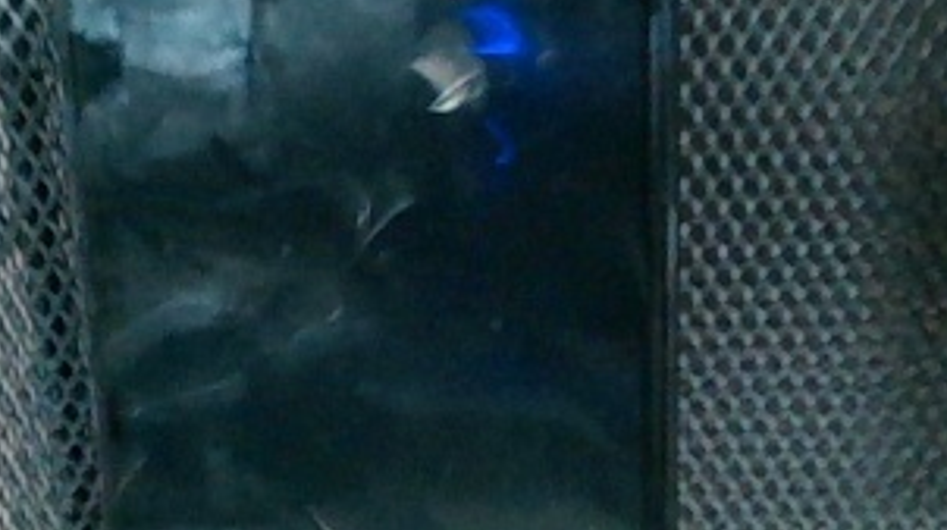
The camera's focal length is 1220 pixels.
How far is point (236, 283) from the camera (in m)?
0.144
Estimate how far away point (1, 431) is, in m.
0.207
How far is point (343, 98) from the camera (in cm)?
13.8
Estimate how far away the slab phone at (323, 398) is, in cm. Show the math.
Real size ≈ 6.8 cm
Edge pixels: (101, 398), (663, 398)
Size in the image = 663 - 101 = 562 px
Depth = focal length * real size / size in the image = 1220 * 6.8 / 562 = 14.8 cm
